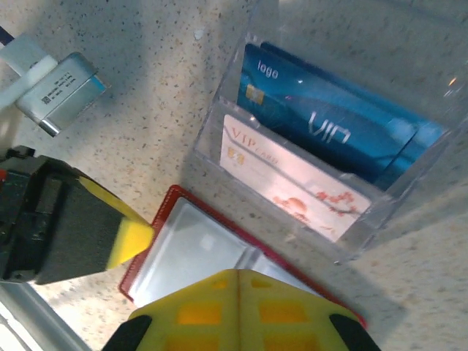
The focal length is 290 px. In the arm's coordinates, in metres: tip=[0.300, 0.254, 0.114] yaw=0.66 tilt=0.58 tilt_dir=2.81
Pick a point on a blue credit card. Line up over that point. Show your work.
Blue credit card: at (361, 133)
Where the gripper would land: (290, 233)
Error right in the picture ≈ 0.041 m
Error up in the picture ≈ 0.056 m
Picture right, in the arm's axes = (cos(yaw), sin(yaw)) = (cos(0.66), sin(0.66)) = (0.790, 0.613)
Picture up, in the arm's axes = (-sin(yaw), cos(yaw)) = (-0.613, 0.790)
Move = error right × picture right + error up × picture up = 0.041 × (0.790, 0.613) + 0.056 × (-0.613, 0.790) = (-0.002, 0.069) m
Goal = tip + move = (0.300, 0.254) + (-0.002, 0.069) = (0.298, 0.323) m
Distance to move = √((-0.002)² + 0.069²) = 0.069 m
Lined up before moving (within 0.02 m)? 0.069 ≥ 0.02, so no
